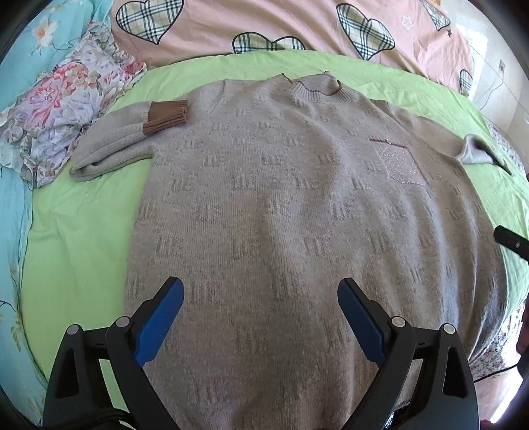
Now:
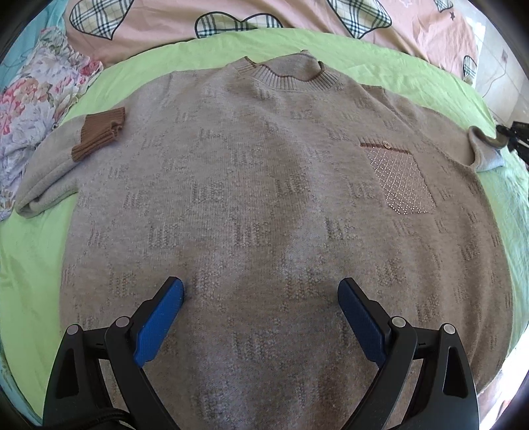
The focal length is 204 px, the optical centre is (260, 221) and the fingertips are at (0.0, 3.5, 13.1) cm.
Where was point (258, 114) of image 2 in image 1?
[298, 116]
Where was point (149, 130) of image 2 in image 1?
[214, 118]
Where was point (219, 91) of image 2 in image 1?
[266, 97]
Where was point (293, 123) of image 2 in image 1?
[323, 124]
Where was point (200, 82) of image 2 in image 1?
[248, 89]
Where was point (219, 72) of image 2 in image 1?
[264, 84]
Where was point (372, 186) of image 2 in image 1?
[378, 164]
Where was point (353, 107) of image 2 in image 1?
[363, 115]
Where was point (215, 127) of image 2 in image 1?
[269, 121]
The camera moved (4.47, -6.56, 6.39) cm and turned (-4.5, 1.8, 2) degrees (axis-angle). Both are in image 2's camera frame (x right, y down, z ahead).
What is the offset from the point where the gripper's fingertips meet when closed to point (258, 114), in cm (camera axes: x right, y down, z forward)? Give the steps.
In image 1: (298, 116)
Lens distortion: too large to triangulate
Depth ≈ 19.2 cm
Right of the camera ≈ -0.2 cm
Down from the camera ≈ -11.1 cm
From the fingertips = (right, down, depth) − fingertips = (-0.2, -11.1, 19.2) − (0.0, 3.5, 13.1) = (-0.2, -14.6, 6.1) cm
Between the fingers? no
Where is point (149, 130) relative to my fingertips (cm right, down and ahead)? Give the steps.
In image 1: (214, 118)
Lens distortion: too large to triangulate
Depth ≈ 18.8 cm
Right of the camera ≈ -12.5 cm
Down from the camera ≈ -10.3 cm
From the fingertips = (right, down, depth) − fingertips = (-12.5, -10.3, 18.8) − (0.0, 3.5, 13.1) = (-12.5, -13.8, 5.7) cm
Between the fingers? no
